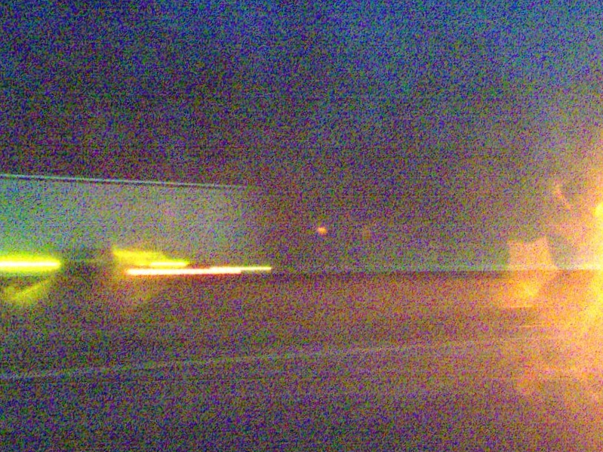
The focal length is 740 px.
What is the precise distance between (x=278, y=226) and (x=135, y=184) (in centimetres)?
552

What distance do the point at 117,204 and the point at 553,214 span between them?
22467 mm

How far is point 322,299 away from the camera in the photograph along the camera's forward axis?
10197mm

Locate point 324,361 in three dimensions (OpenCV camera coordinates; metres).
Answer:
(0.27, 1.40, 8.18)

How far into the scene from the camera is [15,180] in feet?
93.4

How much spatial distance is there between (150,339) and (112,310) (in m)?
0.55

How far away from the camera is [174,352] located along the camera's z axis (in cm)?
893

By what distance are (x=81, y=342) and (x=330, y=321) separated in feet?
9.65

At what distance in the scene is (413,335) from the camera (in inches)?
396

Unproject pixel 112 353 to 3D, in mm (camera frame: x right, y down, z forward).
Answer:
(-2054, 1381, 9050)

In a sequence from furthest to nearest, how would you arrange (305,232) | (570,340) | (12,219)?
(305,232), (12,219), (570,340)

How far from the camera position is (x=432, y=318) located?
10453 millimetres

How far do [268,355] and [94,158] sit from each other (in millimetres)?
22073

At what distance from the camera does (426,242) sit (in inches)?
1612

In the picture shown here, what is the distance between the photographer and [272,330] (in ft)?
31.8

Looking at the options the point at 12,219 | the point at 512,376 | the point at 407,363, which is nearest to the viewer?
the point at 512,376

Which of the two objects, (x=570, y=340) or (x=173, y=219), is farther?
(x=173, y=219)

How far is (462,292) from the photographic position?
35.8ft

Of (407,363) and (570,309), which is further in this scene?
(570,309)

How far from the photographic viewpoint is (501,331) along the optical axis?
395 inches

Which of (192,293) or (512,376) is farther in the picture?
(192,293)

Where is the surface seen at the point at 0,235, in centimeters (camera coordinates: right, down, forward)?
(-988, 33, 2822)

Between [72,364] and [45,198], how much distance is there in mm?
21377
